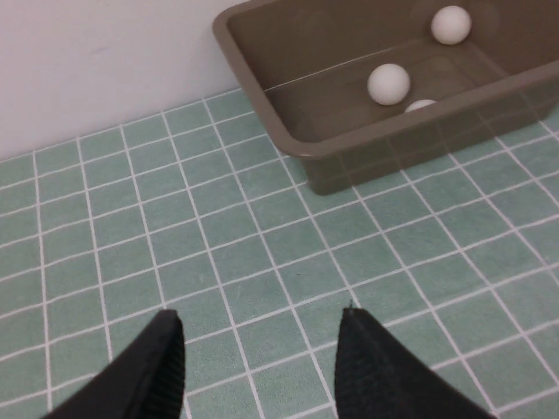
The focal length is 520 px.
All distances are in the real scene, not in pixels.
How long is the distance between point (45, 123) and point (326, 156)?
31.5cm

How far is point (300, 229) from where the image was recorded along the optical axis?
45.0 cm

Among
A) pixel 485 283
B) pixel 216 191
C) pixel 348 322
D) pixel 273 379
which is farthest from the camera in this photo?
pixel 216 191

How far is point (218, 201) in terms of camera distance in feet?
1.568

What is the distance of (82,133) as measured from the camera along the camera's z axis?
55.5 centimetres

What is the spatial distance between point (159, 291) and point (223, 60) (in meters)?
0.263

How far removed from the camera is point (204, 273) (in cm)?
42.8

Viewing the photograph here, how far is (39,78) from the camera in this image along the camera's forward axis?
49.2 cm

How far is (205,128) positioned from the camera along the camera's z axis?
0.544 meters

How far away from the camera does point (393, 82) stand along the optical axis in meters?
0.509

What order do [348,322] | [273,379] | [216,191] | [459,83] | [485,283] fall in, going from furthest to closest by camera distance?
[459,83] → [216,191] → [485,283] → [273,379] → [348,322]

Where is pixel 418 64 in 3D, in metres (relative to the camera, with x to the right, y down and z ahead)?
(0.146, -0.154, 0.570)

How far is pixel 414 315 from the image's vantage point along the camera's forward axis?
15.35 inches

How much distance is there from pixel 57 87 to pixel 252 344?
1.046 ft

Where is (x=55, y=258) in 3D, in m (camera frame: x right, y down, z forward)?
(-0.196, 0.043, 0.449)

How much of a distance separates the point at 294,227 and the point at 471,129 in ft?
0.565

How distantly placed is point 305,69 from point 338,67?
0.121ft

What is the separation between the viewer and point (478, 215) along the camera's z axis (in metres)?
0.444

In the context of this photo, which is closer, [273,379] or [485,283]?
[273,379]

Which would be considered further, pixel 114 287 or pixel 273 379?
pixel 114 287

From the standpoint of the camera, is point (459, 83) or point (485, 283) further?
point (459, 83)

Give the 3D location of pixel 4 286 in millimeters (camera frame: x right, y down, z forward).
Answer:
(-232, 65, 434)

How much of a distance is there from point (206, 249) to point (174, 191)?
79 millimetres
